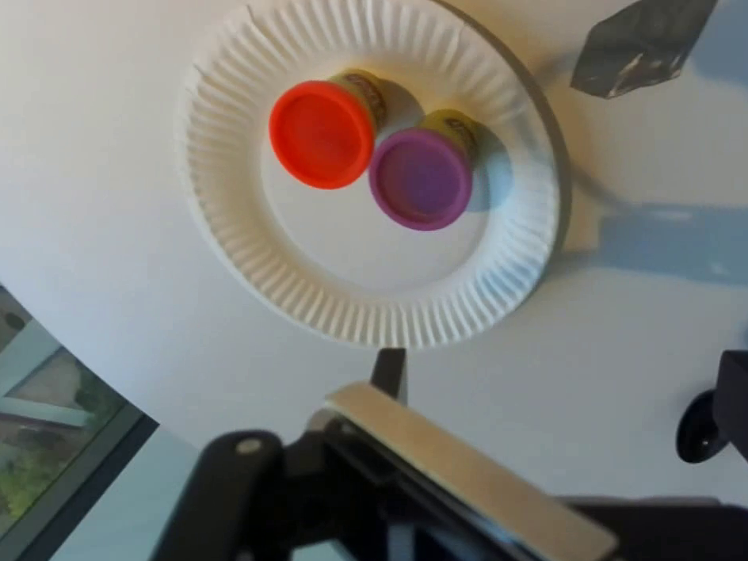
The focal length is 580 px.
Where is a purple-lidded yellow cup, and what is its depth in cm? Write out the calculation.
Position in the image: (423, 176)
Endpoints: (372, 157), (474, 178)
Span in pixels = sqrt((474 - 372)^2 + (178 - 157)^2) = 104 px
Physical span ≈ 4.8 cm
Distance from the camera = focal length * physical span / span in pixels = 580 * 4.8 / 104 = 26.8 cm
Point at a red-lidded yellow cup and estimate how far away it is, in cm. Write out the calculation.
Position in the image: (323, 132)
Endpoints: (268, 126), (374, 142)
Span in pixels = sqrt((374 - 268)^2 + (142 - 126)^2) = 107 px
Physical span ≈ 5.1 cm
Distance from the camera = focal length * physical span / span in pixels = 580 * 5.1 / 107 = 27.6 cm
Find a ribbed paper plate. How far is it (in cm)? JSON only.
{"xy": [389, 324], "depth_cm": 39.1}
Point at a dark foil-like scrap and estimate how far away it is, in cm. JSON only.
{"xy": [645, 47], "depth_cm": 27.1}
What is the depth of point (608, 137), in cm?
29.9
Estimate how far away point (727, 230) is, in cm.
31.3
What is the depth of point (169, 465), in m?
1.461
